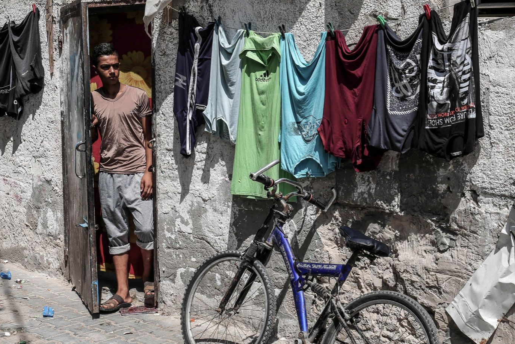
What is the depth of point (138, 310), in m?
4.969
